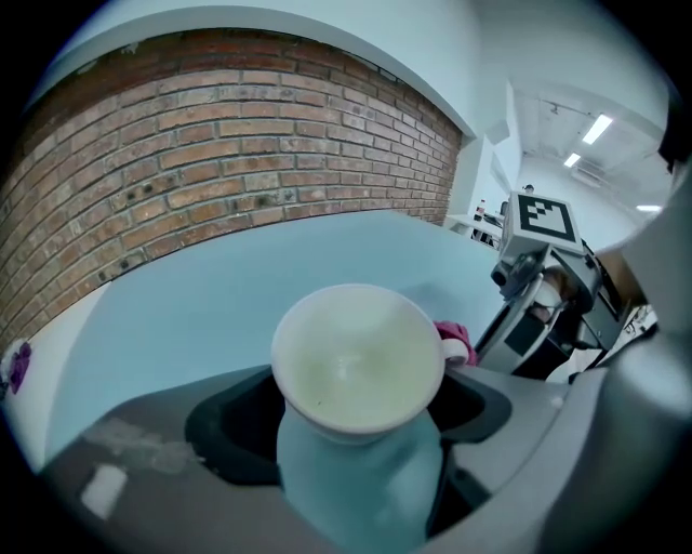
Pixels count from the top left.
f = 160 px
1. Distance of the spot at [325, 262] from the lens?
32.0 cm.
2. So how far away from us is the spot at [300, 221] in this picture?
54.4 cm.
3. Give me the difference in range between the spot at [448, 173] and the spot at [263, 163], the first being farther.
60.4 cm.
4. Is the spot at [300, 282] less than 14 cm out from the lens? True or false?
False.
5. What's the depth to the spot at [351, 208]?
69.0 cm.
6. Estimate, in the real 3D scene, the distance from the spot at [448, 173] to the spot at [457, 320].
133.3 cm.
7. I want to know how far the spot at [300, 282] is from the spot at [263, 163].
43.1 cm.
